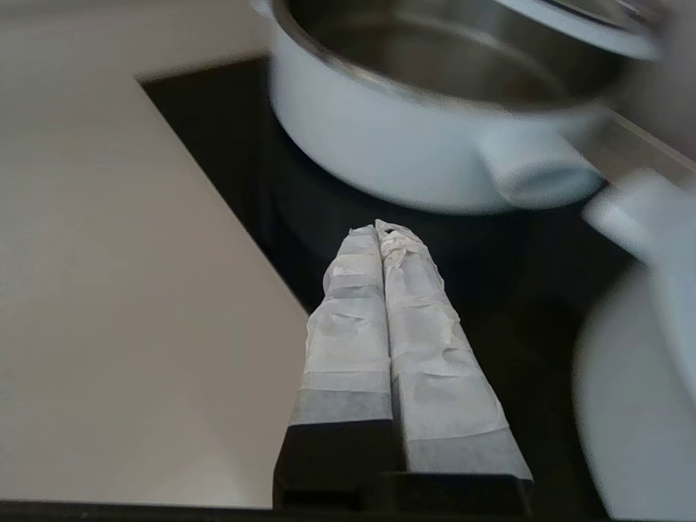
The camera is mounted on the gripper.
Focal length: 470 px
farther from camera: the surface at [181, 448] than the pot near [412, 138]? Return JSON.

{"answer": false}

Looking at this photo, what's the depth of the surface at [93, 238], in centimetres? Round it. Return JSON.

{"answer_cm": 34}

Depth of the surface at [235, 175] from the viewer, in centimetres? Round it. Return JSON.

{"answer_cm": 40}

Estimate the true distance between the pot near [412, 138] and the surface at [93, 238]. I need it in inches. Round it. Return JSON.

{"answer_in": 10}

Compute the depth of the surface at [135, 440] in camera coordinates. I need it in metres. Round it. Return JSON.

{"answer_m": 0.26}

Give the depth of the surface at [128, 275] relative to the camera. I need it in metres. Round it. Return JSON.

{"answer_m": 0.33}

